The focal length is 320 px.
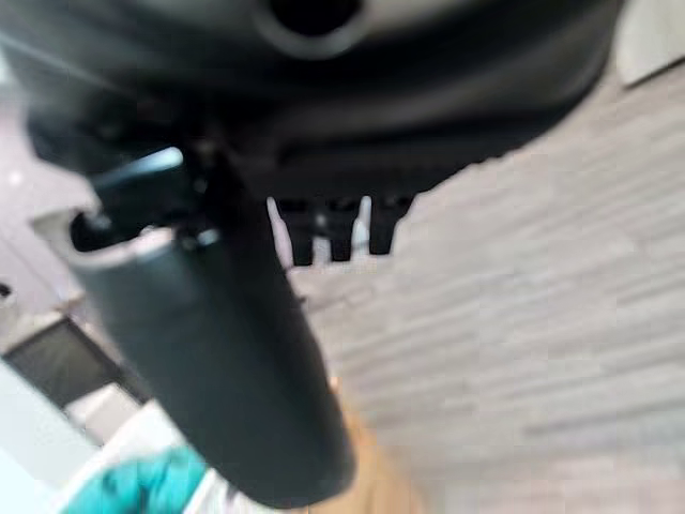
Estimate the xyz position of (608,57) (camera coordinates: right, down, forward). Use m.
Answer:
(0.043, -0.034, 0.052)

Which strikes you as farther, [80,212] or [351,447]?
[351,447]

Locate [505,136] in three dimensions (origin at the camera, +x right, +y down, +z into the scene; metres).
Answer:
(0.028, -0.023, 0.056)

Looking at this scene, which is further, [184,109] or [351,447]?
[351,447]

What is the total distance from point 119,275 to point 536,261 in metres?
1.329

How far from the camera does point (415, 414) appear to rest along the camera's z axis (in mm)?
975

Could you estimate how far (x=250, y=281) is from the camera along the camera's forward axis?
6.7 centimetres

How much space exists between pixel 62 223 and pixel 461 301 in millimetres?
1312

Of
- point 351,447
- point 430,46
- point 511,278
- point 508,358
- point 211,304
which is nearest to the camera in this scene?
point 430,46

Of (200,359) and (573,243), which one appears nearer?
(200,359)

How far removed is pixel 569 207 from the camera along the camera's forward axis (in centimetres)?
129.6

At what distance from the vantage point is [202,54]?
1.65 inches

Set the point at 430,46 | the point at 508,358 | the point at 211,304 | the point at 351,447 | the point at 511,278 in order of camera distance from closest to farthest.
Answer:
the point at 430,46
the point at 211,304
the point at 351,447
the point at 508,358
the point at 511,278

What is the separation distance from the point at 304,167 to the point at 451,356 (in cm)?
112.0

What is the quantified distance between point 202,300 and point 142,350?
19mm

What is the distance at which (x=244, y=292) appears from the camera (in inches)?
2.63

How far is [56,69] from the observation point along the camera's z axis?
0.043 metres

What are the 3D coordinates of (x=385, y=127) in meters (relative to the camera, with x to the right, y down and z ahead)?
(0.007, -0.023, 0.052)

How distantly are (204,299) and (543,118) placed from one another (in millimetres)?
69

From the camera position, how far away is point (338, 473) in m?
0.104

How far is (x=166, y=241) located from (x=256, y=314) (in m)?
0.022

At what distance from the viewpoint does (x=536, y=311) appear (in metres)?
0.990

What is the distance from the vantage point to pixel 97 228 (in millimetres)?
60
